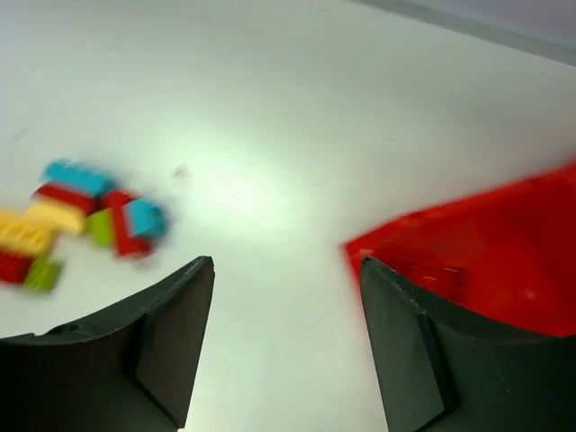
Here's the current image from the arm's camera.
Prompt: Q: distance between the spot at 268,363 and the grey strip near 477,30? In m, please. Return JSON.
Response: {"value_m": 0.408}

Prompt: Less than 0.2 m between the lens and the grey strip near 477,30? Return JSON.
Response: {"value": false}

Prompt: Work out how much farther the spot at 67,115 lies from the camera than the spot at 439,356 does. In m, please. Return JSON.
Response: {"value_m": 0.318}

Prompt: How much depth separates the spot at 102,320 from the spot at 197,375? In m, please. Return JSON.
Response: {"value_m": 0.235}

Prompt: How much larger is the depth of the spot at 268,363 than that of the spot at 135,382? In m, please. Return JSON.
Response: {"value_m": 0.238}

